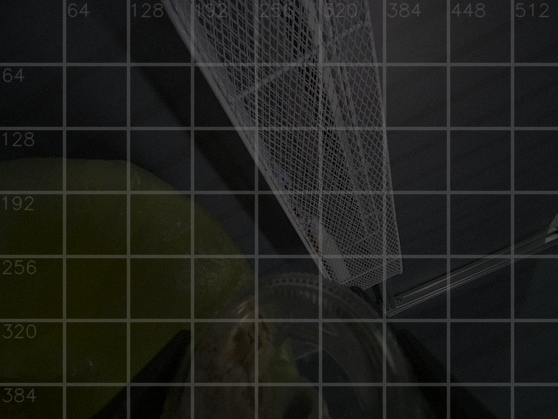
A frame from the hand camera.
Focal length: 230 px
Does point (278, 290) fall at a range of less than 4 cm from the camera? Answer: no
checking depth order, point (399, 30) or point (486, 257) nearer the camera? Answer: point (399, 30)
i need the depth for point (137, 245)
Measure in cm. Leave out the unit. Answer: 17.8
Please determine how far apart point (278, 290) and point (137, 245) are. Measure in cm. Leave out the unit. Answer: 14.0
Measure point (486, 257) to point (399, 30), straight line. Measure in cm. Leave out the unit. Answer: 66.6
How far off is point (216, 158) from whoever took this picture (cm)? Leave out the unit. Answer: 32.3
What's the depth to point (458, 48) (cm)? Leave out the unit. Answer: 28.2
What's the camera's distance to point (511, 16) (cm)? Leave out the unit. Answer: 26.7
